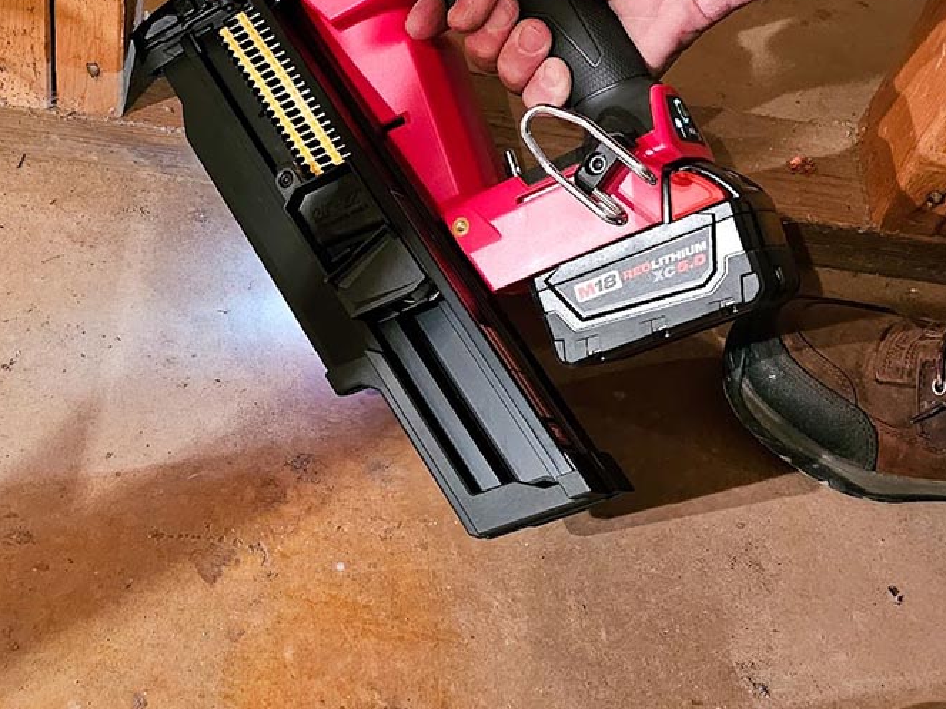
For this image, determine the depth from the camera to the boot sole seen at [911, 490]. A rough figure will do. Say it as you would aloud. ninety-eight centimetres
